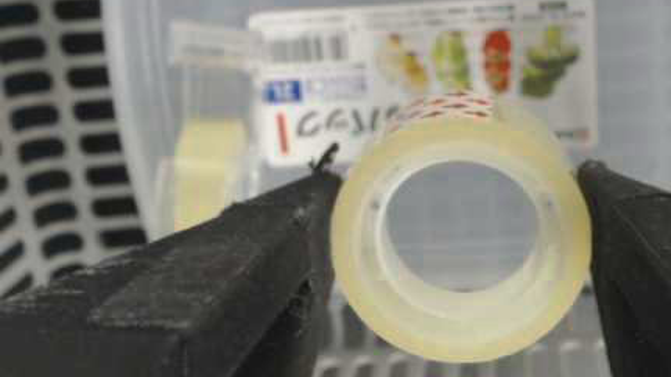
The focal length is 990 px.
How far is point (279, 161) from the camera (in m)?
0.34
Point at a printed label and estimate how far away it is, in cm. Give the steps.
Location: (340, 69)
Edge pixels: (260, 90), (595, 69)
Apparent size = sqrt((595 - 260)**2 + (90 - 69)**2) = 336 px
Real size ~ 11.5 cm
Distance from the camera = focal length * real size / apparent size = 990 * 11.5 / 336 = 33.9 cm
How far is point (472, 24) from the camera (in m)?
0.33
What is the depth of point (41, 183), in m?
0.36
